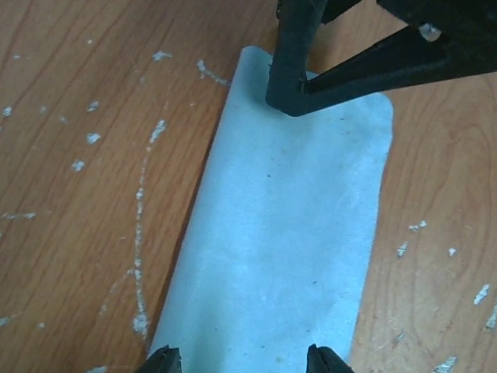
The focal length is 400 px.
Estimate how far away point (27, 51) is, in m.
0.157
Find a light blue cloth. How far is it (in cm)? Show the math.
Location: (267, 284)
Edges: (189, 222), (366, 275)
Apparent size = sqrt((366 - 189)^2 + (275 - 222)^2) = 185 px
Actual size ≈ 6.9 cm
Distance = focal length * actual size / apparent size = 400 * 6.9 / 185 = 14.9 cm
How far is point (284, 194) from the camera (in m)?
0.154
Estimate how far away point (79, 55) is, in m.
0.159
